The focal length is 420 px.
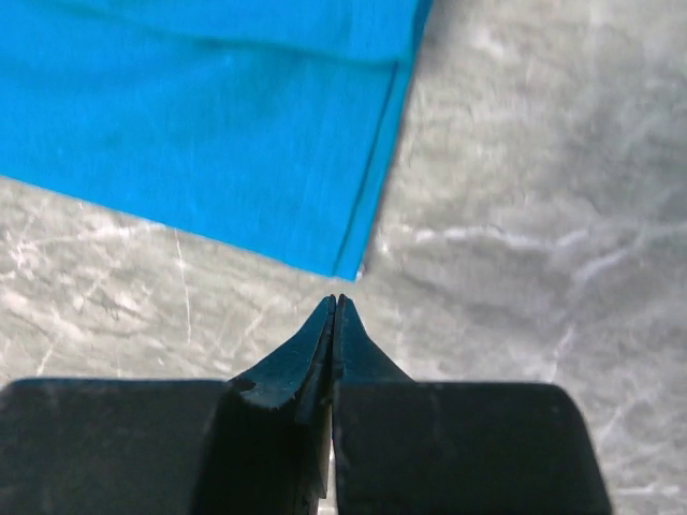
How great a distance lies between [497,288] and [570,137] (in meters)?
0.06

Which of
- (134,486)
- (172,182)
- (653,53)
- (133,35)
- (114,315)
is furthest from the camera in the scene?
(114,315)

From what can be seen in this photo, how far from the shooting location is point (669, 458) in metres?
0.19

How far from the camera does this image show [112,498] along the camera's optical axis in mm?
29

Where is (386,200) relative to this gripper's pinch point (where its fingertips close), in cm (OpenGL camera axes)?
(1.9, 4.0, -1.4)

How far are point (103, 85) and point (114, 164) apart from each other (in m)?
0.03

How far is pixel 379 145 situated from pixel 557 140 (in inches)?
2.39

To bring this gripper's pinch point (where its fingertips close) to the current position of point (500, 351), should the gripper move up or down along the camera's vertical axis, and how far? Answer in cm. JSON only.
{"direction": "down", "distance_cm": 2.4}

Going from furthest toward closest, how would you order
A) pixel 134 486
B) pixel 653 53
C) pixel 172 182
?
pixel 172 182
pixel 653 53
pixel 134 486

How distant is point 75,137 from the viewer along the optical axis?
0.17 meters

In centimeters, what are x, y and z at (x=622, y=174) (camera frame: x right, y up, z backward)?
(9.3, 2.8, -14.3)

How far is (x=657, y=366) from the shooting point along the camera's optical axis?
0.570 ft

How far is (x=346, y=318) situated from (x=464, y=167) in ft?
0.24

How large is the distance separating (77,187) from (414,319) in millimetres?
158

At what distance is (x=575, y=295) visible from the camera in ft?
0.55

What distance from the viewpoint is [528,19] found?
0.422ft

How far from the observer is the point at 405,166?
0.16 metres

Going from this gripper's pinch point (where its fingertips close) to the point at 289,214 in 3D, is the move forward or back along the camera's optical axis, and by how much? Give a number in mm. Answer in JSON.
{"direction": "forward", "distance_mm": 21}

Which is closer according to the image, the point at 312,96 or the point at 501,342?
the point at 312,96

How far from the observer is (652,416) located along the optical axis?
0.609ft

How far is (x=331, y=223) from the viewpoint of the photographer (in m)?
0.17

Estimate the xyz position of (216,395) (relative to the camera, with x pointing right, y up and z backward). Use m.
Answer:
(-0.011, -0.011, -0.033)

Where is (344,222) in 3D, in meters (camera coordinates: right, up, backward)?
(-0.003, 0.013, -0.168)

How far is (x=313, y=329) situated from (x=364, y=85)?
8.6cm

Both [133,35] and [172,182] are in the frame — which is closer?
[133,35]

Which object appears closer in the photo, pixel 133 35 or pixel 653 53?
pixel 653 53

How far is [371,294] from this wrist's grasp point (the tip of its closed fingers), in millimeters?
37
